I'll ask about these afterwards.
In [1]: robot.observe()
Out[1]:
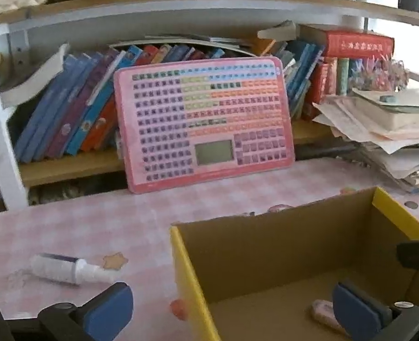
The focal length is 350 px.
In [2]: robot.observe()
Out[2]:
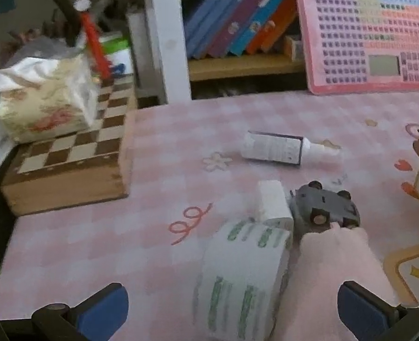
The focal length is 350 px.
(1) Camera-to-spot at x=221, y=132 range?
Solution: 47.3cm
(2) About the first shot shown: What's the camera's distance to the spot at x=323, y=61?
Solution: 72.1cm
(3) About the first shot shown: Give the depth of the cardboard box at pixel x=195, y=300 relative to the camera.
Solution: 23.8cm
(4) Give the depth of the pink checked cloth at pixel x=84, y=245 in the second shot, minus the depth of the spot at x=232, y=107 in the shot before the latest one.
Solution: -30.3cm
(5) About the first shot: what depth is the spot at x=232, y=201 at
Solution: 55.8cm
